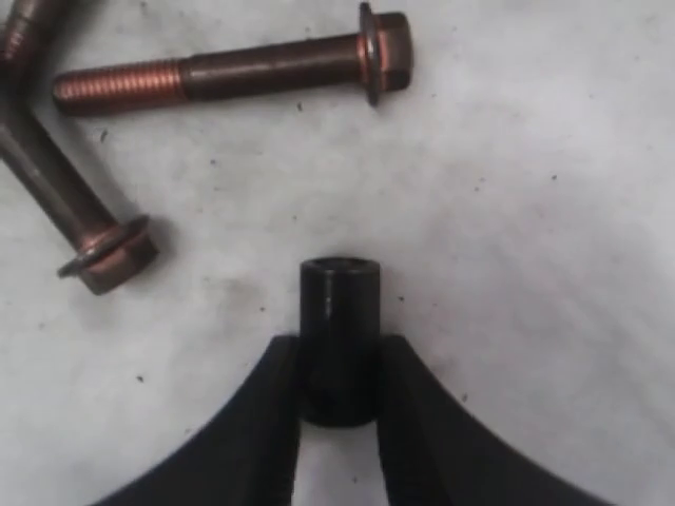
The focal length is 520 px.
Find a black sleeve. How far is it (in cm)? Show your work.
Location: (339, 306)
Edges: (336, 426), (341, 258)
Size in pixels = √((341 − 336)² + (426 − 258)²) = 168 px
Actual size ≈ 3.6 cm
Distance = focal length × actual size ÷ size in pixels = 520 × 3.6 ÷ 168 = 11.1 cm
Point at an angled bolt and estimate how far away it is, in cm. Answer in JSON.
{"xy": [69, 194], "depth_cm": 10.8}
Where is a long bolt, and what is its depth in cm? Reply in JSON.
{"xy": [233, 69], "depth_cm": 11.1}
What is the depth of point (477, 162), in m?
0.13
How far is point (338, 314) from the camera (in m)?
0.11
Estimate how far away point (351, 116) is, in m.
0.13
